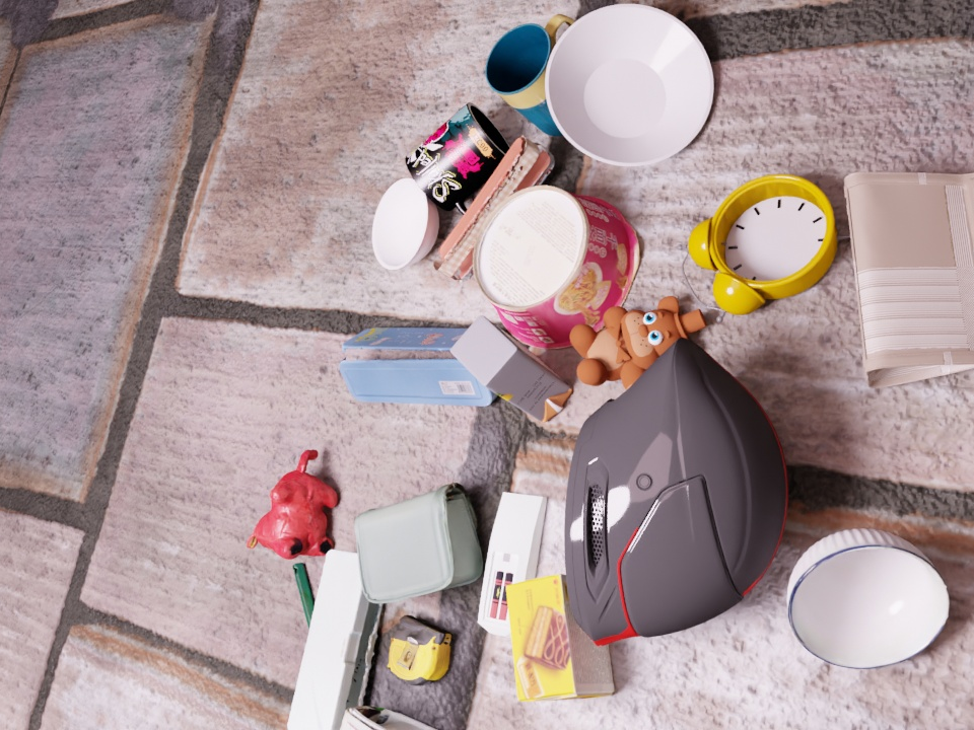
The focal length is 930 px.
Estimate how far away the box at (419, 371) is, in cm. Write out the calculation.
Opposite edges: (350, 394), (494, 394)
Actual span ≈ 16.5 cm
Apparent span = 494 - 350 = 144 px
Distance = focal length · actual span / apparent span = 930 · 16.5 / 144 = 106.6 cm
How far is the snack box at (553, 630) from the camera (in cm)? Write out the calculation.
Opposite edges: (552, 575), (566, 698)
Actual span ≈ 11.5 cm
Apparent span = √((566 - 552)² + (698 - 575)²) = 124 px
Distance = focal length · actual span / apparent span = 930 · 11.5 / 124 = 86.2 cm
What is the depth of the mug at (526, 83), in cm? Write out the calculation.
Opposite edges: (554, 15), (554, 136)
Actual span ≈ 13.4 cm
Apparent span = 136 - 15 = 121 px
Distance = focal length · actual span / apparent span = 930 · 13.4 / 121 = 103.0 cm
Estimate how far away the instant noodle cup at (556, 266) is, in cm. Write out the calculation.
Opposite edges: (472, 266), (638, 266)
Actual span ≈ 17.6 cm
Apparent span = 638 - 472 = 166 px
Distance = focal length · actual span / apparent span = 930 · 17.6 / 166 = 98.6 cm
